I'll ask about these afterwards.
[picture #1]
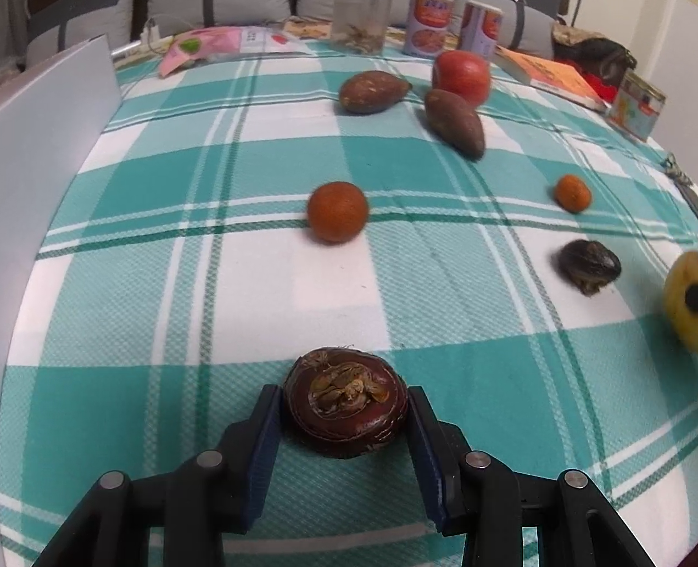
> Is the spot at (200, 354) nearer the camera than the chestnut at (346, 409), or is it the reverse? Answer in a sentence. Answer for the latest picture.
Between the chestnut at (346, 409) and the spot at (200, 354), the nearer to the camera turns out to be the chestnut at (346, 409).
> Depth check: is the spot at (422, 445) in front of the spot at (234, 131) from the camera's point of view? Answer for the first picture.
Yes
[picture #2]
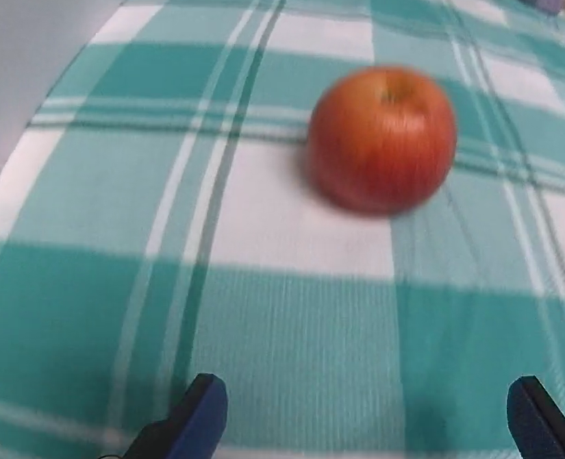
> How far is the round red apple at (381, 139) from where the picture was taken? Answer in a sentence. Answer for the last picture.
Relative to the camera, the round red apple at (381, 139) sits at a depth of 15.8 centimeters.
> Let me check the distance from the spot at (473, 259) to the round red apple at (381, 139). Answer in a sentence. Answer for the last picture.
The distance of the spot at (473, 259) from the round red apple at (381, 139) is about 7.3 centimeters.
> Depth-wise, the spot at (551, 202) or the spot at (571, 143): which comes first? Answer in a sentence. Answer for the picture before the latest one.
Between the spot at (551, 202) and the spot at (571, 143), the one more in the foreground is the spot at (551, 202).
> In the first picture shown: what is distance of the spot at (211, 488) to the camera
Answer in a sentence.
By my estimate, the spot at (211, 488) is 6.1 centimeters from the camera.
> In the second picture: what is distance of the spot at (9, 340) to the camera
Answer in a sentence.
Looking through the camera, the spot at (9, 340) is about 14.2 centimeters away.
